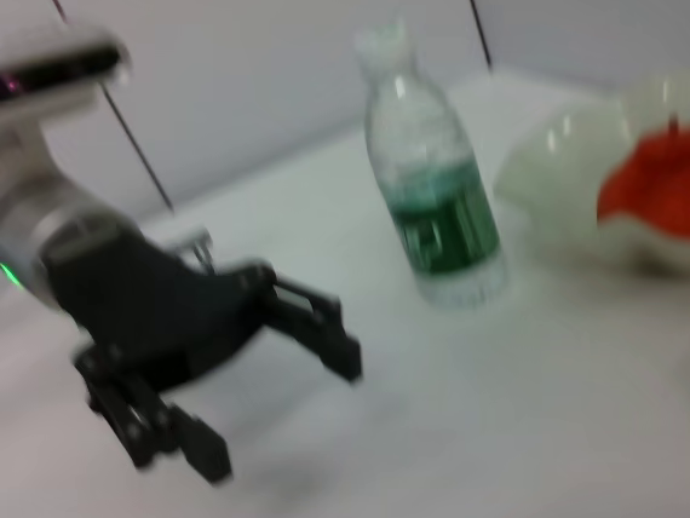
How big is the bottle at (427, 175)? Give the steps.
Physical size ≈ 17.2 cm
Edge pixels: (379, 29), (471, 305)
Apparent size = √((471 − 379)² + (305 − 29)²) = 291 px
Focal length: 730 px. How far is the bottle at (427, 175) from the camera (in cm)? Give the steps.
Distance = focal length × physical size ÷ apparent size = 730 × 17.2 ÷ 291 = 43.1 cm
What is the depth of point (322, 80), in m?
0.81
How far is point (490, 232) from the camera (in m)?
0.44
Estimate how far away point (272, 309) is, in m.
0.31
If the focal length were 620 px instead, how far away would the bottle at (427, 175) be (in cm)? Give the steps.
Distance = focal length × physical size ÷ apparent size = 620 × 17.2 ÷ 291 = 36.6 cm
